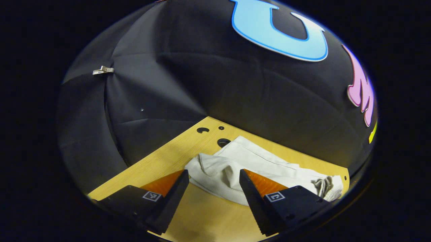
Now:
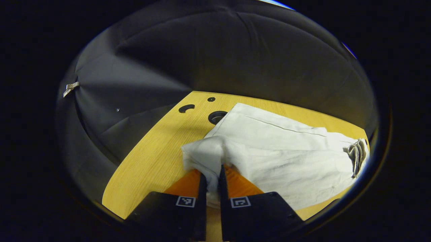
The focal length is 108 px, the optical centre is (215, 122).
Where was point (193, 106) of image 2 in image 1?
[208, 130]
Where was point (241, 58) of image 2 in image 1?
[253, 105]
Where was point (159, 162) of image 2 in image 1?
[178, 163]
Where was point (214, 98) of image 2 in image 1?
[223, 128]
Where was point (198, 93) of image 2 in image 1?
[212, 120]
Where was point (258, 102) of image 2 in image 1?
[254, 137]
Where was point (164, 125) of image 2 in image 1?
[184, 139]
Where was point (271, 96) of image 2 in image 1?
[265, 135]
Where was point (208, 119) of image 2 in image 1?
[217, 143]
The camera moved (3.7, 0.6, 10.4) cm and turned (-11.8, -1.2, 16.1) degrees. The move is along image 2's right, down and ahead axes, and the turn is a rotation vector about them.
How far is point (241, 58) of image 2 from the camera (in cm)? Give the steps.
Match in image 1: (253, 105)
Lens distortion: too large to triangulate
Depth by eye ~ 20.0 cm
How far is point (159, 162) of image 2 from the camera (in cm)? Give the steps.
Match in image 1: (178, 163)
Lens distortion: too large to triangulate
Depth by eye ~ 15.1 cm
